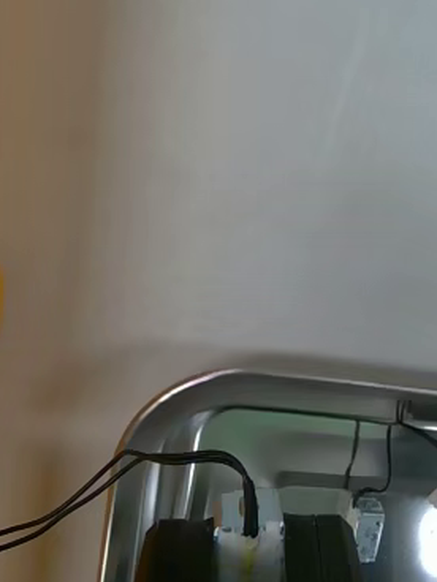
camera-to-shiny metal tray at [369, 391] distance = 195 millimeters
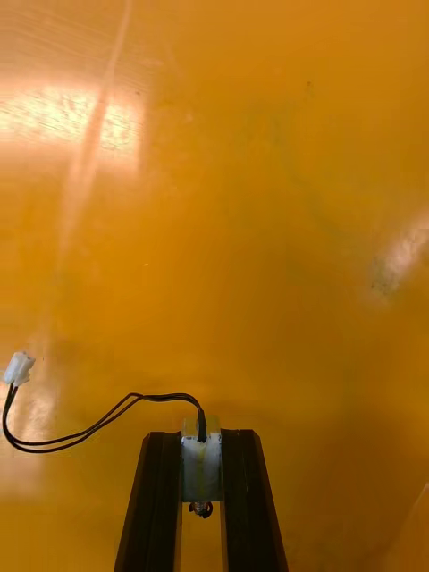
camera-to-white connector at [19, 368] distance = 114 millimeters
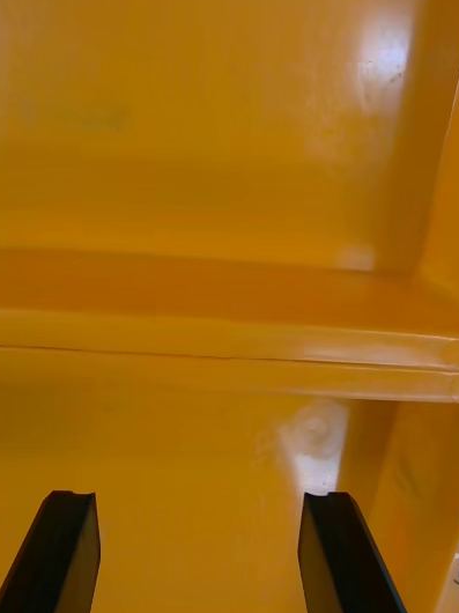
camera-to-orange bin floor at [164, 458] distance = 269 millimeters
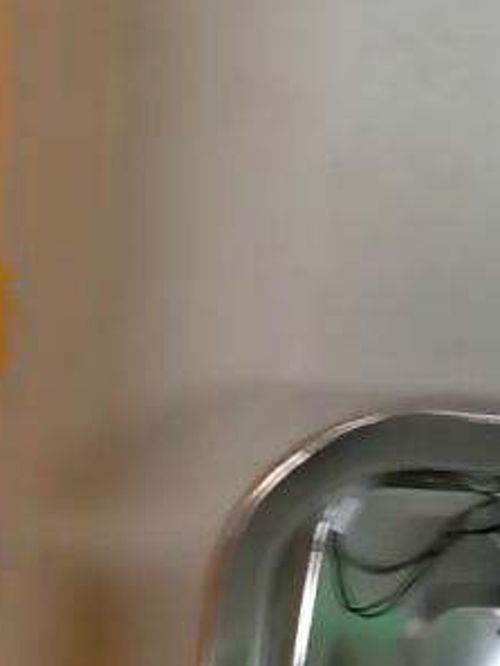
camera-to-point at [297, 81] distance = 174 millimeters
